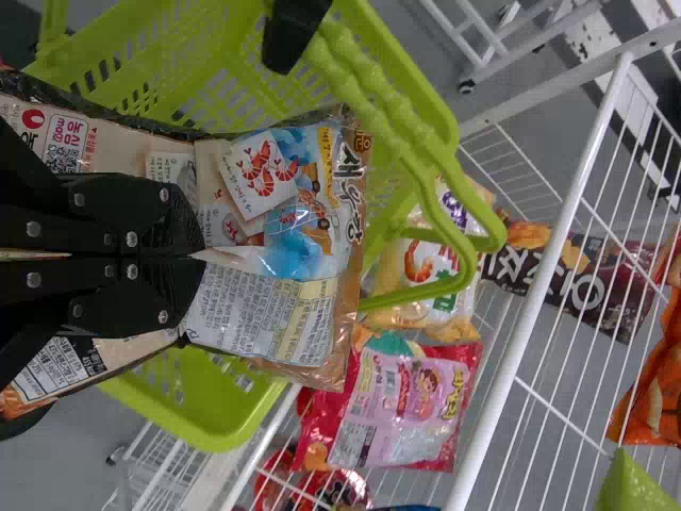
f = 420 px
Prompt: I want the one farther from the camera, the green basket near (229, 426) or the spicy shrimp crackers near (266, 319).
Response: the green basket

Prompt: Estimate the true distance between the green basket near (229, 426) and the spicy shrimp crackers near (266, 319). I need it in m. Round it.
Response: around 0.16 m

Prompt: Distance of point (47, 485) from the lens in m? Round it.
Response: around 0.90 m

Prompt: Tell which is farther away: point (71, 462) or point (198, 229).
Response: point (71, 462)

Prompt: For this photo, is point (460, 61) or point (365, 341) closer to the camera?
Response: point (365, 341)

Prompt: Which of point (156, 190) and point (619, 478) is the camera farther from?
Response: point (619, 478)

Prompt: Distance from point (156, 190) to point (365, 341) in m? Round it.
Response: around 0.37 m

